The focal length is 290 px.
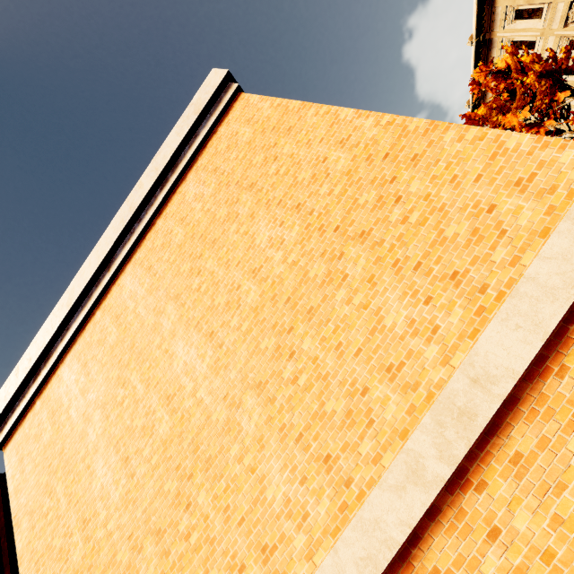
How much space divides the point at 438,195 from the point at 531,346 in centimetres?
182

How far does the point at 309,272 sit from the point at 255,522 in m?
2.93

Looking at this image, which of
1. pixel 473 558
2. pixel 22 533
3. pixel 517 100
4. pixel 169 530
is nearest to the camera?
pixel 473 558

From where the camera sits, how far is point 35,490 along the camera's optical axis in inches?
205

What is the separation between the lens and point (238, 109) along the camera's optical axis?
5.85 m

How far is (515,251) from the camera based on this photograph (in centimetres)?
276

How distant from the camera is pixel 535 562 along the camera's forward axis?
6.87ft

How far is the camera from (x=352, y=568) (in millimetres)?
2523

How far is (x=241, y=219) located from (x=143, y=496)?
14.1 ft

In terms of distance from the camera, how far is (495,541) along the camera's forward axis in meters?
2.22

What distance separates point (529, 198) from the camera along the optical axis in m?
2.83

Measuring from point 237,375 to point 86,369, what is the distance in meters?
3.70

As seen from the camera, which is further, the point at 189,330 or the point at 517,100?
the point at 517,100

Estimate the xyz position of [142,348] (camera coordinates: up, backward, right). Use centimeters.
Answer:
(-107, -499, -252)

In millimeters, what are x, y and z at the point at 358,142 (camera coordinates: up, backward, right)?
(2064, -4090, 1016)

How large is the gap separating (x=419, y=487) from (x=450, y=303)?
1.69 m

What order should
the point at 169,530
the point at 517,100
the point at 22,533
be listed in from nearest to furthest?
the point at 169,530 < the point at 22,533 < the point at 517,100

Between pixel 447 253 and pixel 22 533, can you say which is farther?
pixel 22 533

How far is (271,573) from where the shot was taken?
9.57ft

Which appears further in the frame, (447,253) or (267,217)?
(267,217)

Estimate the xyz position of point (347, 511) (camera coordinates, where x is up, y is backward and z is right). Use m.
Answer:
(-2.16, -2.76, 0.58)

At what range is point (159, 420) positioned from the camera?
4285 mm

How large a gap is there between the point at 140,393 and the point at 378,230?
4.41 m
